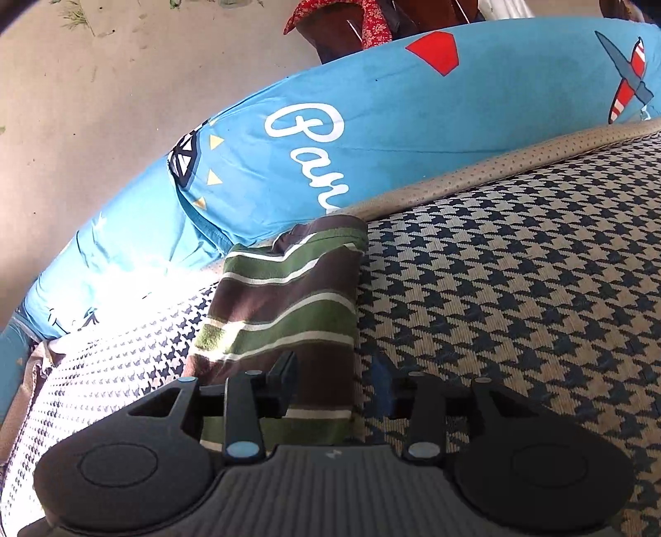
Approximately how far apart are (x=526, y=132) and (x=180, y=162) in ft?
1.38

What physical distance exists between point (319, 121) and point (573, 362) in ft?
1.04

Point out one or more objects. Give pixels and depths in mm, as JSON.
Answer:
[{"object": "houndstooth-patterned bed", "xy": [517, 289], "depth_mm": 183}, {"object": "folded striped garment", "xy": [285, 305], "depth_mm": 244}, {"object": "blue printed pillow", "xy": [371, 136], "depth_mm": 301}]

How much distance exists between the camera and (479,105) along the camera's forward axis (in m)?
0.27

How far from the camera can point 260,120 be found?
306mm

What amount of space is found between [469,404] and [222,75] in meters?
1.33

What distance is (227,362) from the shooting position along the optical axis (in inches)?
9.24

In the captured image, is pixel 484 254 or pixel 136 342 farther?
pixel 136 342

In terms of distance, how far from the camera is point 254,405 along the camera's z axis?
7.5 centimetres

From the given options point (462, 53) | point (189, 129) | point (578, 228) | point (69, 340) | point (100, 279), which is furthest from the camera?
point (189, 129)

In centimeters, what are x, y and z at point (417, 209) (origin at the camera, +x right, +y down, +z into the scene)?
(8.5, -7.7, 29.5)

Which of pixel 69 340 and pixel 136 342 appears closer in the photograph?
pixel 136 342

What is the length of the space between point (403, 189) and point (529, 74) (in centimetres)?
22.0

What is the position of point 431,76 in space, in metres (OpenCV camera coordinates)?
(0.106, -0.226, 0.263)

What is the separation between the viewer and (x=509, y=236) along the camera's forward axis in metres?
0.21

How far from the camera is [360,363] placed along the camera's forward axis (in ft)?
0.67

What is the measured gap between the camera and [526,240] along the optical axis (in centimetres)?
20.4

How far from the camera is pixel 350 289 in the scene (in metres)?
0.22
